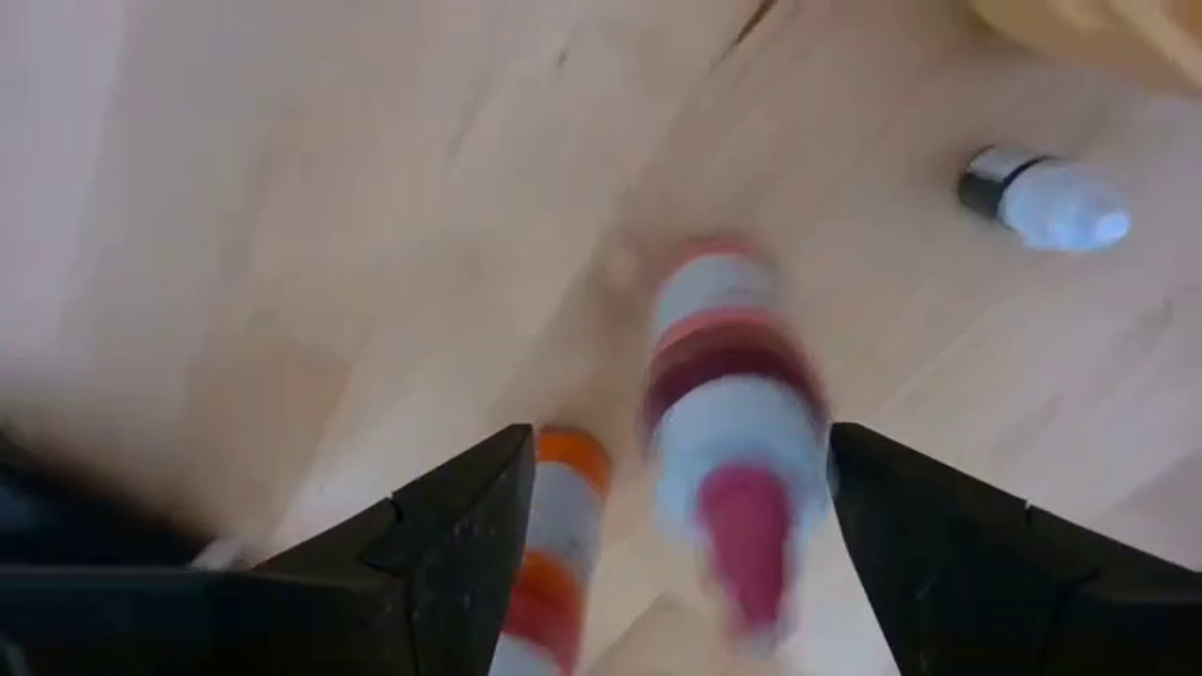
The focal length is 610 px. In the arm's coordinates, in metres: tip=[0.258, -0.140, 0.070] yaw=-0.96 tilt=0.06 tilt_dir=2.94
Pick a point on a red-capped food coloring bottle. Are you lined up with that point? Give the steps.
Red-capped food coloring bottle: pixel (737, 414)
Going straight down, the gripper lands at: (662, 450)
Error right in the image ≈ 0.011 m
Error up in the image ≈ 0.009 m
Image right, in the arm's axes = (cos(yaw), sin(yaw)) = (cos(-0.96), sin(-0.96)) = (0.574, -0.819)
Image up, in the arm's axes = (-sin(yaw), cos(yaw)) = (0.819, 0.574)
Move = error right × image right + error up × image up = 0.011 × (0.574, -0.819) + 0.009 × (0.819, 0.574) = (0.014, -0.004) m
Goal = tip + move = (0.258, -0.140) + (0.014, -0.004) = (0.272, -0.144) m
Distance to move = √(0.014² + (-0.004)²) = 0.015 m
Lined up (within 0.02 m)? 0.015 < 0.02, so yes
